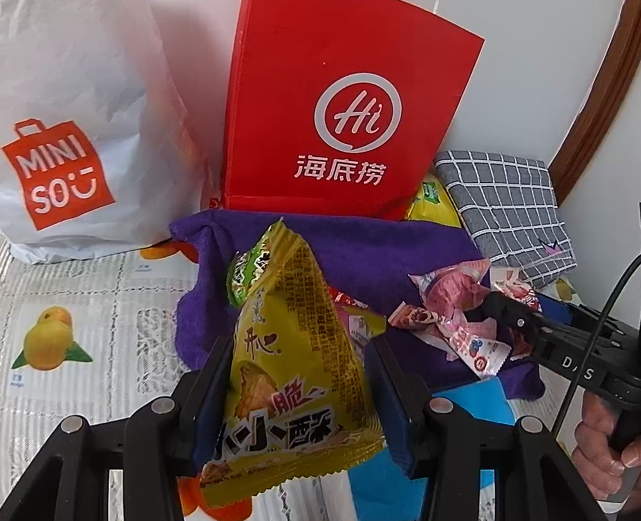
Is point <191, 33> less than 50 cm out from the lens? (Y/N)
Y
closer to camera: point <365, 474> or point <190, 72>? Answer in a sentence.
Point <365, 474> is nearer.
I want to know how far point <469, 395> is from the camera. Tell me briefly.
21.3 cm.
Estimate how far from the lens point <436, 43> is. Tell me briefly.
Around 22.7 cm.
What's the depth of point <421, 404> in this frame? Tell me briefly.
Depth: 7.8 cm.
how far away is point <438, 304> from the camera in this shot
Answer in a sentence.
It's about 31.4 cm away.
